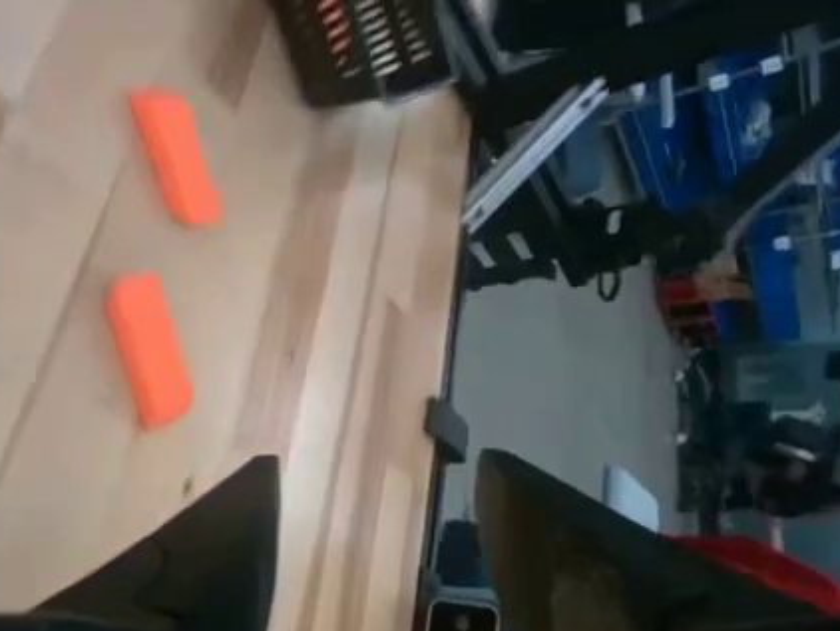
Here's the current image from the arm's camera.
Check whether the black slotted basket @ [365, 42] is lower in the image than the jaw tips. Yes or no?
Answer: no
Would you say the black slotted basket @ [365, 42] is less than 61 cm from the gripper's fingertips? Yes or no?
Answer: yes
